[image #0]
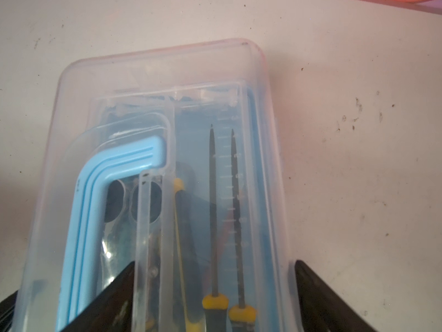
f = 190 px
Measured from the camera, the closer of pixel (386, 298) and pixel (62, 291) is pixel (62, 291).
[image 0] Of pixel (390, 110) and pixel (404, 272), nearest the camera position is pixel (404, 272).
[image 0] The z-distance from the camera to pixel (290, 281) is seven inches.
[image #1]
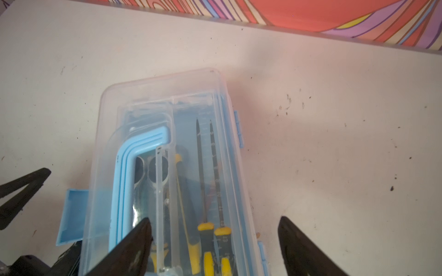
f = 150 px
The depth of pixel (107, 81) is thirteen inches.
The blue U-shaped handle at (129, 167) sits six inches from the camera.
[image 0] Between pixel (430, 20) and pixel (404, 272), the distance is twelve inches.
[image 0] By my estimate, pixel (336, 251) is eight inches from the camera.
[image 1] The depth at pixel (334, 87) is eleven inches.
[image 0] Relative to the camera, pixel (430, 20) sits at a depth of ten inches.
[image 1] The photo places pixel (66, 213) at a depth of six inches.
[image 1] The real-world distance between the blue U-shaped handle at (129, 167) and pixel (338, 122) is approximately thirteen inches.
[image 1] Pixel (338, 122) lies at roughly eleven inches from the camera.
